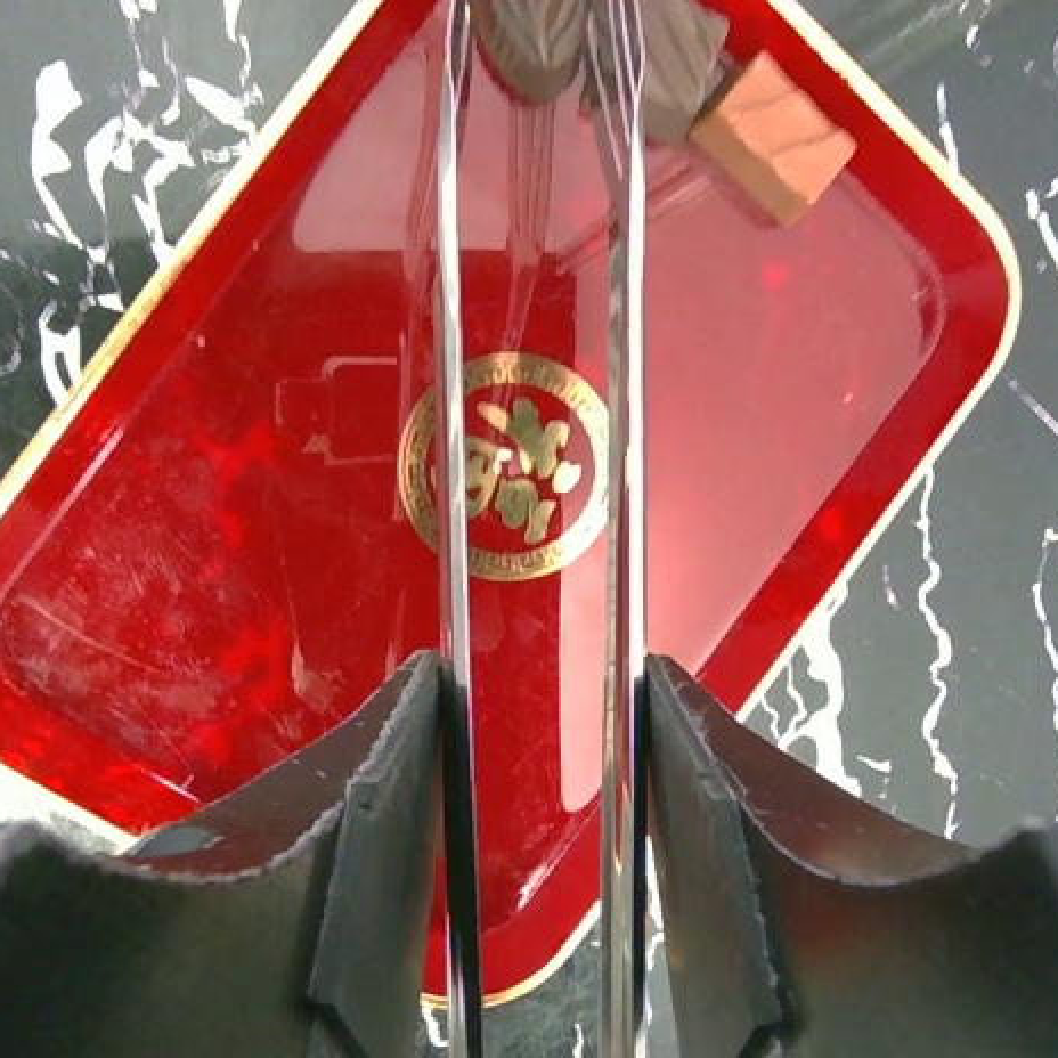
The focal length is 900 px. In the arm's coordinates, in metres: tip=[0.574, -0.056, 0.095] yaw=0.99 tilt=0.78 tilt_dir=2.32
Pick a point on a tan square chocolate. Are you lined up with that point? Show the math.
Tan square chocolate: at (771, 137)
Where the gripper would land if it went straight down: (475, 600)
Error right in the image ≈ 0.068 m
Error up in the image ≈ 0.109 m
Image right, in the arm's axes = (cos(yaw), sin(yaw)) = (cos(0.99), sin(0.99)) = (0.549, 0.836)
Image up, in the arm's axes = (-sin(yaw), cos(yaw)) = (-0.836, 0.549)
Move = error right * image right + error up * image up = 0.068 * (0.549, 0.836) + 0.109 * (-0.836, 0.549) = (-0.054, 0.117) m
Goal = tip + move = (0.574, -0.056) + (-0.054, 0.117) = (0.520, 0.061) m
Distance to move = sqrt((-0.054)^2 + 0.117^2) = 0.129 m
Lined up (within 0.02 m)? 0.129 >= 0.02, so no
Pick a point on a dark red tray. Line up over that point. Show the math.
Dark red tray: at (156, 571)
Where the gripper would land if it went straight down: (475, 600)
Error right in the image ≈ -0.074 m
Error up in the image ≈ 0.011 m
Image right, in the arm's axes = (cos(yaw), sin(yaw)) = (cos(0.99), sin(0.99)) = (0.549, 0.836)
Image up, in the arm's axes = (-sin(yaw), cos(yaw)) = (-0.836, 0.549)
Move = error right * image right + error up * image up = -0.074 * (0.549, 0.836) + 0.011 * (-0.836, 0.549) = (-0.050, -0.056) m
Goal = tip + move = (0.574, -0.056) + (-0.050, -0.056) = (0.524, -0.112) m
Distance to move = sqrt((-0.050)^2 + (-0.056)^2) = 0.075 m
Lined up already (within 0.02 m)? 0.075 >= 0.02, so no
